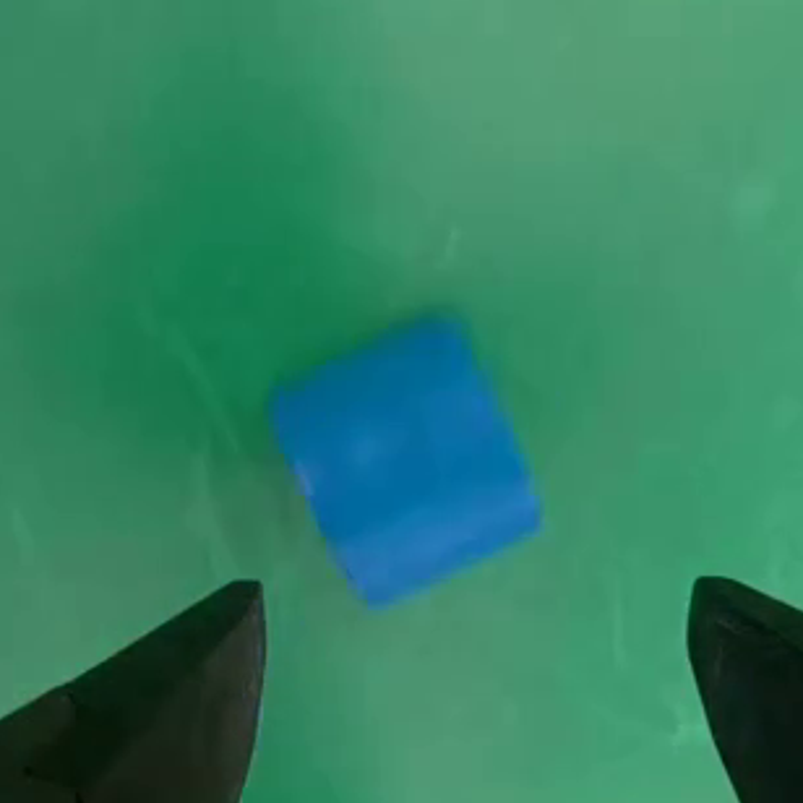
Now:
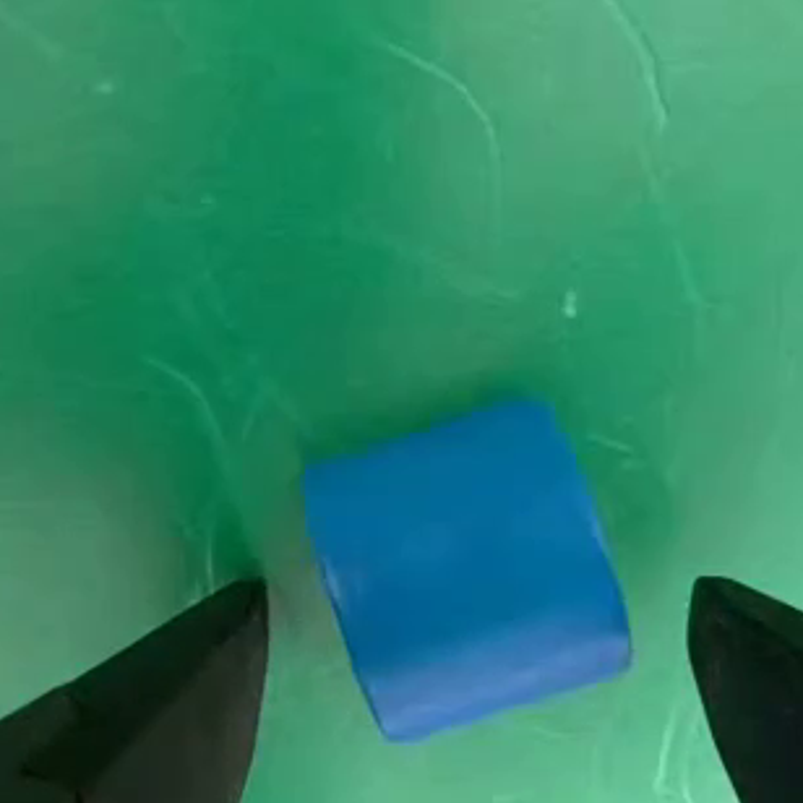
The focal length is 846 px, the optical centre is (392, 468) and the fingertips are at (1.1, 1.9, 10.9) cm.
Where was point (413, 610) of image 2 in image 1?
[367, 494]
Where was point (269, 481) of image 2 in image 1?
[248, 403]
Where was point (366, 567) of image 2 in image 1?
[327, 461]
